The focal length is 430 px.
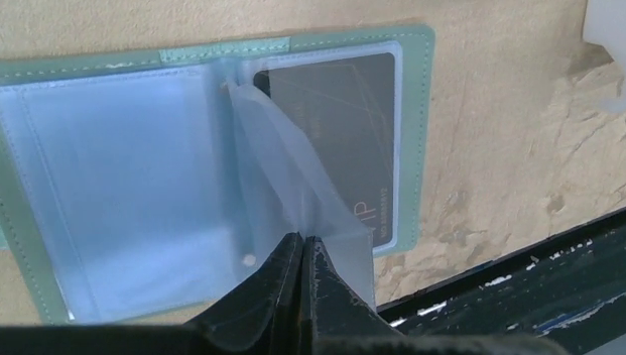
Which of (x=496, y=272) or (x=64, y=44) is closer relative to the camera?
(x=64, y=44)

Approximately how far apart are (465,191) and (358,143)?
7.1 centimetres

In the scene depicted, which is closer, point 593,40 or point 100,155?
point 100,155

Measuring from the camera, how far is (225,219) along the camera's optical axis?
0.169 meters

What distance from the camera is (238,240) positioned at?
0.576 ft

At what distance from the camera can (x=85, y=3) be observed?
0.128 m

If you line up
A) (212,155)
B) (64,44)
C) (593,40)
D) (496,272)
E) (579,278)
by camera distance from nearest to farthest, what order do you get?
(64,44) < (212,155) < (593,40) < (496,272) < (579,278)

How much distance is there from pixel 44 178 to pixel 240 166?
0.064 m

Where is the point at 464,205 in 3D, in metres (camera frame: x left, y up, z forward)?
(-0.078, -0.014, 0.219)

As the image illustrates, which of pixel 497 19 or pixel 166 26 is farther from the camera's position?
pixel 497 19

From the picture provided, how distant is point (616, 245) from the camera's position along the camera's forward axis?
11.04 inches

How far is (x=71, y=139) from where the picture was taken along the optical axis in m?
0.141

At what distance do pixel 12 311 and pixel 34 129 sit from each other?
0.073 m

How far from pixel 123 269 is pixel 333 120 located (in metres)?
0.098

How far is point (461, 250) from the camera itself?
0.234 meters

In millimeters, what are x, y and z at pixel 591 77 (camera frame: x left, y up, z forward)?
(-139, 50, 210)

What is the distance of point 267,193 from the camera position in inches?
6.37

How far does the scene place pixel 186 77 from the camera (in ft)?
0.476

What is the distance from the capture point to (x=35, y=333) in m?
0.034

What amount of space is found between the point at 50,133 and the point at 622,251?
1.099 feet

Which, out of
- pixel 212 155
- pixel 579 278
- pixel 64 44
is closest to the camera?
pixel 64 44

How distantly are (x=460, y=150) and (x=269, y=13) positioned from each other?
0.359 ft

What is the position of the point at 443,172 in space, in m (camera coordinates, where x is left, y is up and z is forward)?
(-0.062, 0.002, 0.204)
